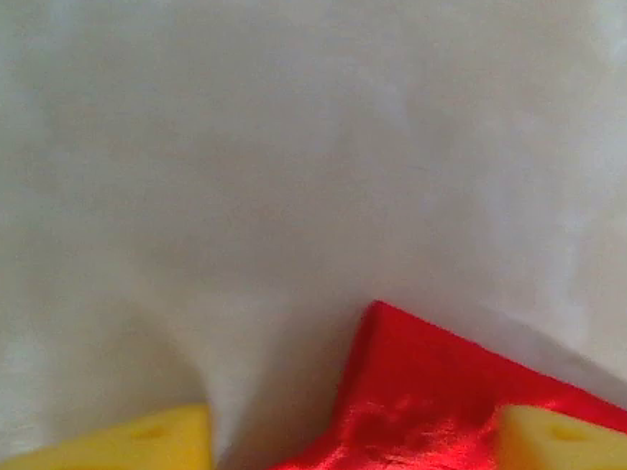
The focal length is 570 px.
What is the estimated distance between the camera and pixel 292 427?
0.324 ft

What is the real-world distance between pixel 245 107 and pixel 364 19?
22 mm

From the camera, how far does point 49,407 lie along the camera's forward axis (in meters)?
0.090

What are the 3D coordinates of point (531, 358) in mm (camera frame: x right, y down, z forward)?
(41, 23, 105)

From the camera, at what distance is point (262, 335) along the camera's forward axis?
3.68 inches

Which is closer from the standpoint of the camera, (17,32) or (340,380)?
(17,32)

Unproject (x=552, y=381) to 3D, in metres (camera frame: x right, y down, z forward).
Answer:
(0.046, 0.028, 0.106)

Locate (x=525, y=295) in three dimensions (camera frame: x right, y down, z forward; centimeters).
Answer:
(3.9, 1.1, 10.1)

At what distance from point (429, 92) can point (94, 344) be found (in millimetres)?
65

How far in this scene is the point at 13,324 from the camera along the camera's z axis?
0.282ft

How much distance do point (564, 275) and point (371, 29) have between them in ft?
0.185

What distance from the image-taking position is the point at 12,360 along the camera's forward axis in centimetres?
8.7

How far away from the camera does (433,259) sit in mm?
96

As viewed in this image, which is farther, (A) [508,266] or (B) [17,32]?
(A) [508,266]

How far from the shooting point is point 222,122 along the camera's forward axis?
0.084 m

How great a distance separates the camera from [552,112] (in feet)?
0.307

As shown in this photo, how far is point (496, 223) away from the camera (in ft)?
0.317

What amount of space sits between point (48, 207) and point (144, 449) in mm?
36
